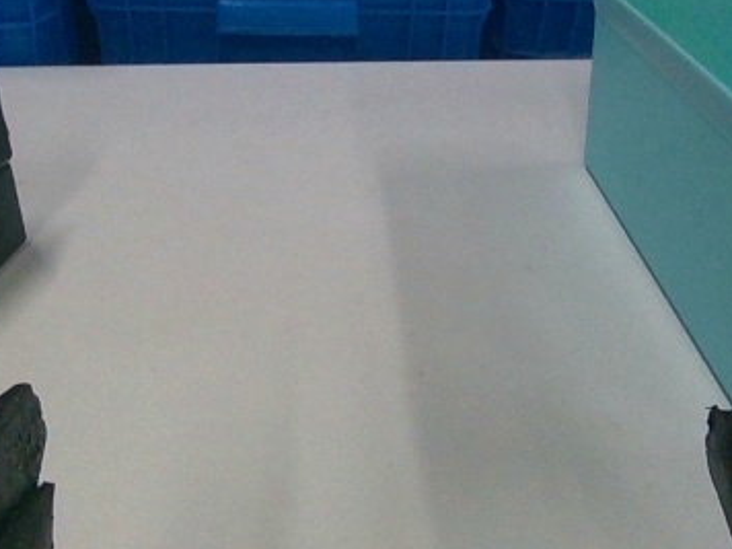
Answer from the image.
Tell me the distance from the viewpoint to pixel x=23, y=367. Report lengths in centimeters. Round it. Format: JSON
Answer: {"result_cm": 30}
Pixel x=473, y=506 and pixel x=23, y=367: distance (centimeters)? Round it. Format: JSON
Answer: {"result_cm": 17}
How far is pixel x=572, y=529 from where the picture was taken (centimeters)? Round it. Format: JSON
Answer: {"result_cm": 26}
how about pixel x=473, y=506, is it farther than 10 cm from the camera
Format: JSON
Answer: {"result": true}
